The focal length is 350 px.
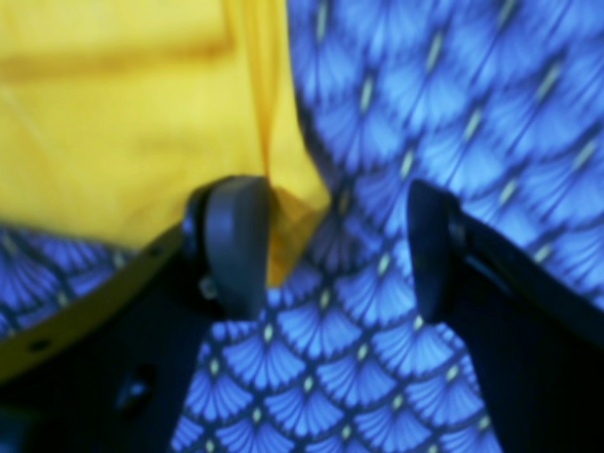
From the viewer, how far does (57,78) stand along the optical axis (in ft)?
0.405

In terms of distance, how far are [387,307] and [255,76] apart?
0.098m

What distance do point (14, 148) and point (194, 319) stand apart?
0.321ft

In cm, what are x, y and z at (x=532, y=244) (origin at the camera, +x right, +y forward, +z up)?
(8.8, 12.2, -0.7)

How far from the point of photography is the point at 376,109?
11.8 centimetres

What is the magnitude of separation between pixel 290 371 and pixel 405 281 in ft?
0.200

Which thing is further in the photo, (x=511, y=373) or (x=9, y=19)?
(x=9, y=19)

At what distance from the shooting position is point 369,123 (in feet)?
0.392

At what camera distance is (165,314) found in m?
0.077

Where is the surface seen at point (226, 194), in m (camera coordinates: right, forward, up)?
(-0.018, 0.086, 0.008)

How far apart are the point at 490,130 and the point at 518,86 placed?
17 millimetres

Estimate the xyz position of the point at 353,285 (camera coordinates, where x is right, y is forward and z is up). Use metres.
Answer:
(0.021, 0.134, -0.023)

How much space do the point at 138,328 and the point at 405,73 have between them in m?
0.108

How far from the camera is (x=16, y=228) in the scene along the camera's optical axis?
0.138 m

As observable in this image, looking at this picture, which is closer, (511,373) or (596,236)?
(511,373)

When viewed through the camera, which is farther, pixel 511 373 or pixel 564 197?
pixel 564 197

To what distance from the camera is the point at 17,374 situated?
0.167ft

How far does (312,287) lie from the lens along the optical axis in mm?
136

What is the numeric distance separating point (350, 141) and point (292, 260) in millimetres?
49

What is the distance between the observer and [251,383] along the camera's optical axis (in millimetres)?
148

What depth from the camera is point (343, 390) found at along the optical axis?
5.70 inches
